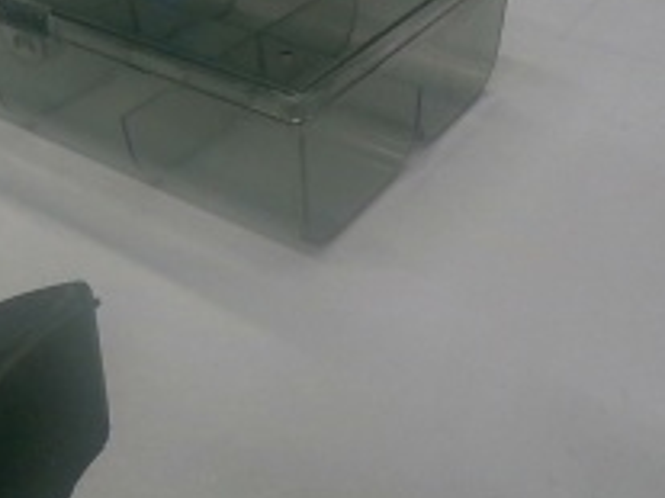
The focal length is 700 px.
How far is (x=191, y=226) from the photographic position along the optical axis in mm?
203

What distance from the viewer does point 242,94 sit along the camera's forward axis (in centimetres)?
16.8

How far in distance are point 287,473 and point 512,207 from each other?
107mm

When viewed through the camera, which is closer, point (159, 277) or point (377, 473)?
point (377, 473)

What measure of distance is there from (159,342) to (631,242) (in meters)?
0.131

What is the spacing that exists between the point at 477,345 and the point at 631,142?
0.362 feet

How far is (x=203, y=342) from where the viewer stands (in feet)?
0.557

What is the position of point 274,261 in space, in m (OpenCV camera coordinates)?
(-0.015, 0.004, 0.191)

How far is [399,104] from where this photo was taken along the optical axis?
7.86 inches

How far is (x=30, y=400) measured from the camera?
7.4 centimetres

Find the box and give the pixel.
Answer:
(191, 53)

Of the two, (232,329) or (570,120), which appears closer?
(232,329)

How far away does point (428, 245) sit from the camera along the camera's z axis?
19.5 centimetres

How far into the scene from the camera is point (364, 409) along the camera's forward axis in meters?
0.154

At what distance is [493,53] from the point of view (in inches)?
9.53

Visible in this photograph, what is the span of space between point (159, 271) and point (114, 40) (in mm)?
60

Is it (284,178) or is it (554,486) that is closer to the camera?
(554,486)

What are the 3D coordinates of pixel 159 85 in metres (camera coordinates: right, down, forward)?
(-0.044, -0.041, 0.183)
